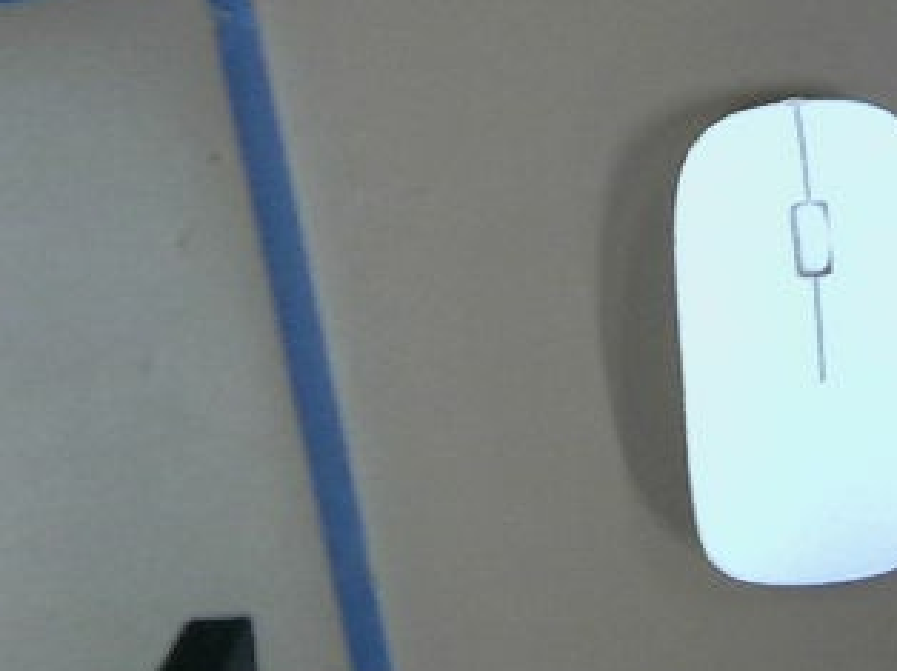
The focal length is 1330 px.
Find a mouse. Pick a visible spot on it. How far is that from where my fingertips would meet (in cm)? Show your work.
Where the fingertips would meet: pixel (652, 638), depth ≈ 16.0 cm
Mouse: pixel (812, 238), depth ≈ 28.6 cm
Ahead = object depth - fingertip depth = 28.6 - 16.0 = 12.6 cm
Right of the fingertips ≈ 4.4 cm
Down from the fingertips ≈ -4.1 cm
Straight-line distance = sqrt(ahead^2 + right^2 + down^2) = sqrt(12.6^2 + 4.4^2 + (-4.1)^2) = 14.0 cm
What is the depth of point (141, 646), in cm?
32.8
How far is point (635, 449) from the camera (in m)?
0.314
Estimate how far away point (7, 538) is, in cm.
32.1
